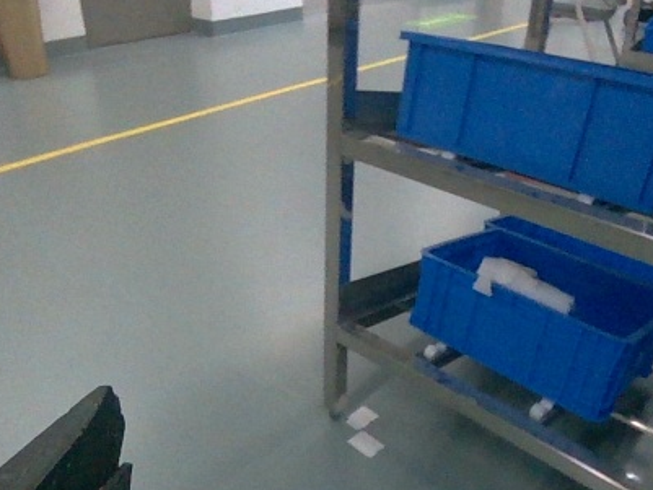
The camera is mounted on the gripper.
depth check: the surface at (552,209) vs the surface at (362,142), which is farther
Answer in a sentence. The more distant is the surface at (362,142).
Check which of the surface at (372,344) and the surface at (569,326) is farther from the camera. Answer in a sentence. The surface at (372,344), it's more distant.
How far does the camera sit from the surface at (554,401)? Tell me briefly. Approximately 115.6 centimetres.
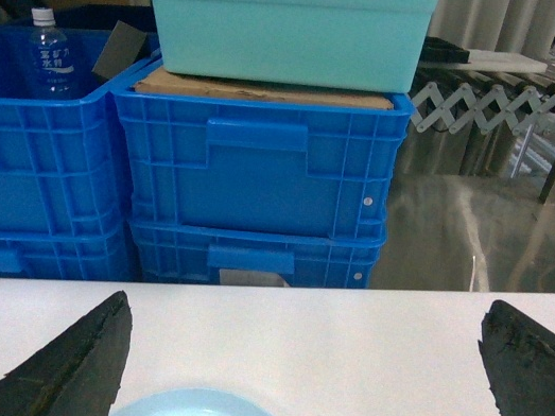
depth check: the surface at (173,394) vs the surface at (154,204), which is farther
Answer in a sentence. The more distant is the surface at (154,204).
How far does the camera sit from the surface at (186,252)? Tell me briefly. Approximately 52.4 centimetres.
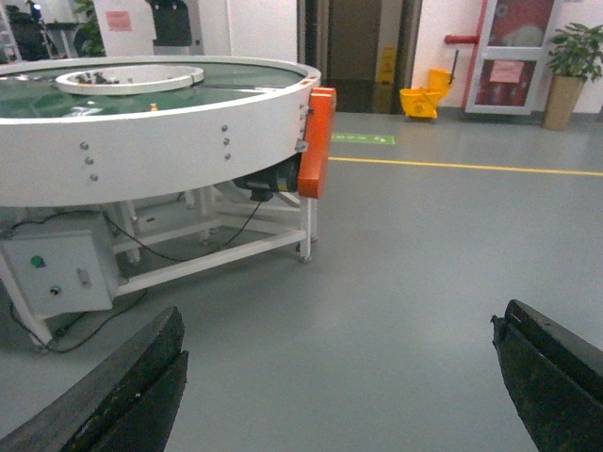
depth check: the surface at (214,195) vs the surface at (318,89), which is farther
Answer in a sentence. The more distant is the surface at (214,195).
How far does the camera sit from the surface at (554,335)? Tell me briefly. Approximately 8.3 centimetres.
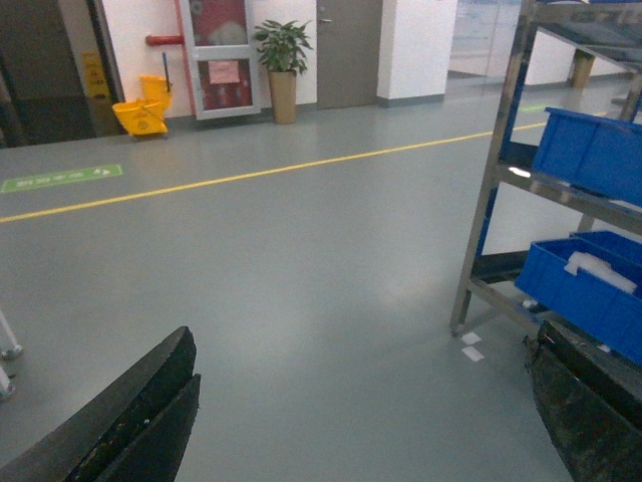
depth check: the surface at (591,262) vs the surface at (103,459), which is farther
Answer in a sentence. The more distant is the surface at (591,262).
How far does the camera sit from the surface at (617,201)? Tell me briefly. Approximately 105.9 centimetres.
